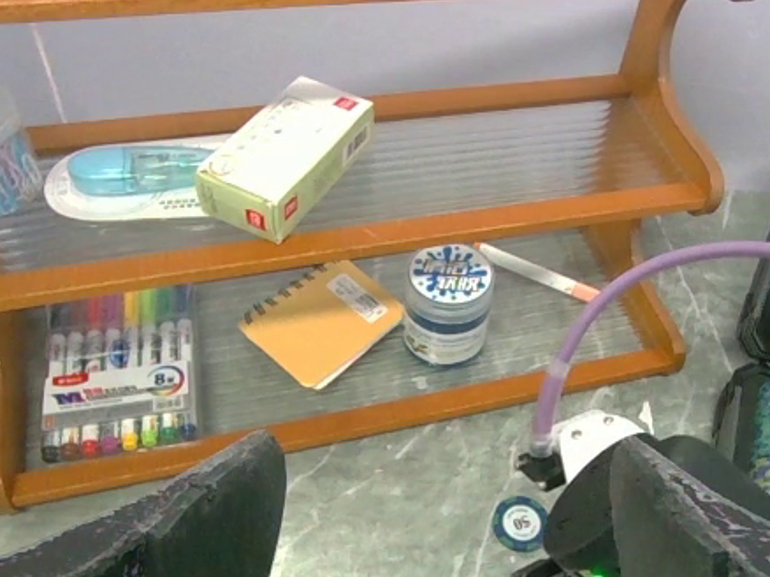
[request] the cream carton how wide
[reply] About 6.3 cm.
